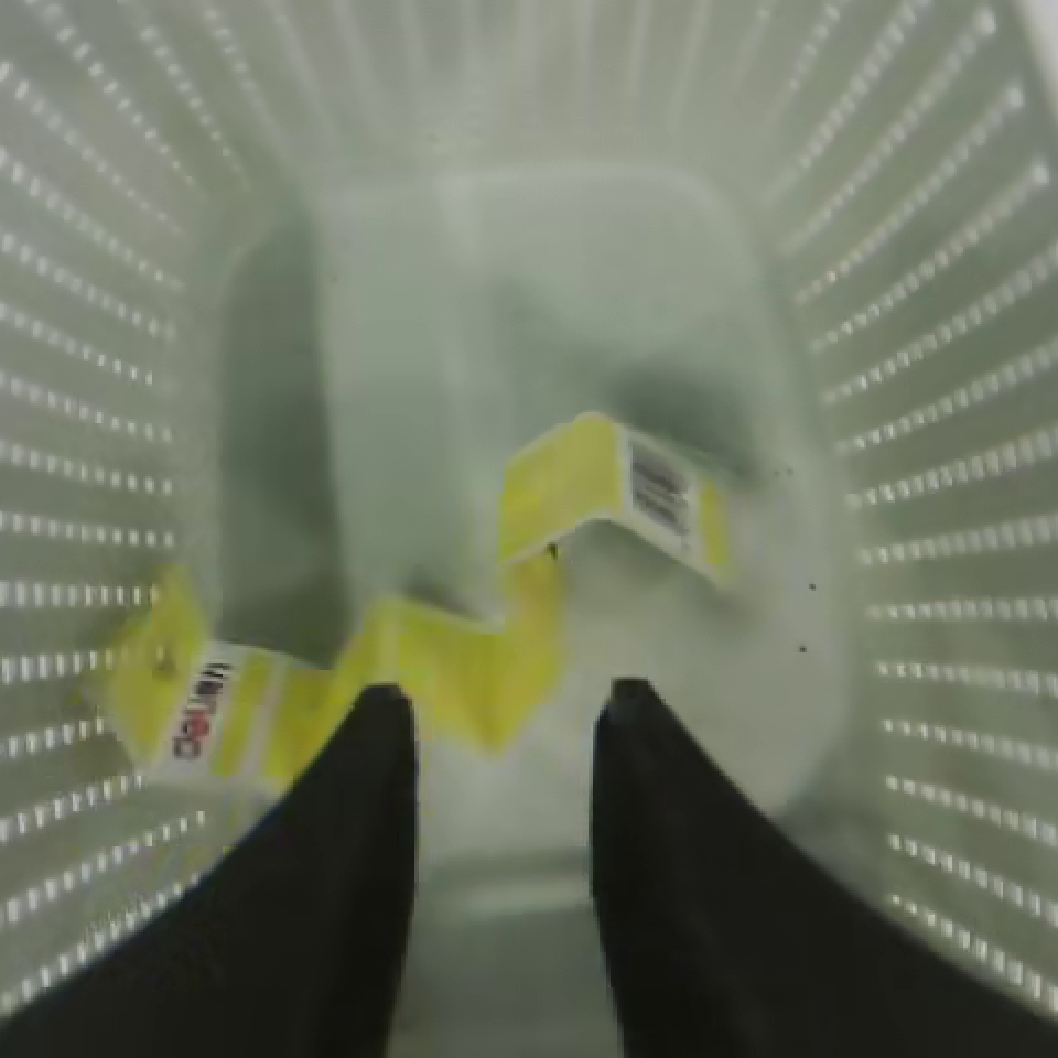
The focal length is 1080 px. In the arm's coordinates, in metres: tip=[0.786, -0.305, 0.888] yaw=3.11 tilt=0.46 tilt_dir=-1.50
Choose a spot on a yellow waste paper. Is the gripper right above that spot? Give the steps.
Yellow waste paper: pixel (441, 660)
Spot straight below the gripper: (513, 634)
Gap right in the picture: about -0.013 m
Gap up in the picture: about -0.004 m
Picture right, in the arm's axes = (cos(yaw), sin(yaw)) = (cos(3.11), sin(3.11)) = (-1.000, 0.032)
Picture up, in the arm's axes = (-sin(yaw), cos(yaw)) = (-0.032, -1.000)
Move = gap right * picture right + gap up * picture up = -0.013 * (-1.000, 0.032) + (-0.004) * (-0.032, -1.000) = (0.013, 0.004) m
Target = tip + move = (0.786, -0.305) + (0.013, 0.004) = (0.799, -0.301) m
Length of the move = sqrt(0.013^2 + 0.004^2) = 0.014 m
Lined up (within 0.02 m)? 0.014 < 0.02, so yes
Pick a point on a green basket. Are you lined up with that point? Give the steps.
Green basket: pixel (20, 444)
Spot straight below the gripper: (513, 634)
Gap right in the picture: about -0.079 m
Gap up in the picture: about 0.035 m
Picture right, in the arm's axes = (cos(yaw), sin(yaw)) = (cos(3.11), sin(3.11)) = (-1.000, 0.032)
Picture up, in the arm's axes = (-sin(yaw), cos(yaw)) = (-0.032, -1.000)
Move = gap right * picture right + gap up * picture up = -0.079 * (-1.000, 0.032) + 0.035 * (-0.032, -1.000) = (0.078, -0.038) m
Target = tip + move = (0.786, -0.305) + (0.078, -0.038) = (0.864, -0.343) m
Length of the move = sqrt(0.078^2 + (-0.038)^2) = 0.087 m
Lined up (within 0.02 m)? 0.087 >= 0.02, so no
